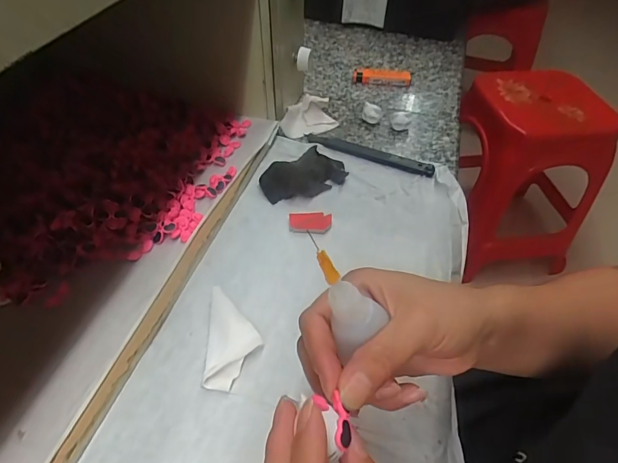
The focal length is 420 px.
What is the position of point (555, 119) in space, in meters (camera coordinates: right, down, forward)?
(0.624, -0.285, 1.055)

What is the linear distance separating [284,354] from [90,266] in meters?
0.171

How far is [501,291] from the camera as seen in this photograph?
0.790 ft

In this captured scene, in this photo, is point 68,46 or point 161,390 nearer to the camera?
point 161,390

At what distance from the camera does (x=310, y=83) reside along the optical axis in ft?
1.911

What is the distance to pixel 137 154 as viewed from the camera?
405 millimetres

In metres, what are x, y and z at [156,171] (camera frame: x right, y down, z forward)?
(-0.144, -0.057, 0.395)

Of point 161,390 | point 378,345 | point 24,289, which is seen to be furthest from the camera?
point 24,289

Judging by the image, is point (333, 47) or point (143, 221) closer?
point (143, 221)

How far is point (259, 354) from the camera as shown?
0.997ft

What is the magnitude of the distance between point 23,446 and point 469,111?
123.7 centimetres

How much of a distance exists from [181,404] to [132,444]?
35 mm

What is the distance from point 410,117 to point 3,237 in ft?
1.434

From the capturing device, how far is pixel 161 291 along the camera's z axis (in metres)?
0.320

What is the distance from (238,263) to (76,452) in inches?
6.73

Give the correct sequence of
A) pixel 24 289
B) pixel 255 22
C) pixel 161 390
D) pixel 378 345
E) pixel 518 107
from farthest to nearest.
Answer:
pixel 518 107 > pixel 255 22 > pixel 24 289 > pixel 161 390 > pixel 378 345

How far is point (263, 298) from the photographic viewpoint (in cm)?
33.8

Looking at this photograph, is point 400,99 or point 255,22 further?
point 400,99

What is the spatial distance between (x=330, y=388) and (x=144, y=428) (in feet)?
0.508

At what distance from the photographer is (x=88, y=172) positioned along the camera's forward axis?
37.5cm

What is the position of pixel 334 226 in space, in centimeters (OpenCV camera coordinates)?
(2.4, -0.5, 39.0)

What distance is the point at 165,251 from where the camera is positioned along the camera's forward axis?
34.7 centimetres

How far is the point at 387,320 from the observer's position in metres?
0.203
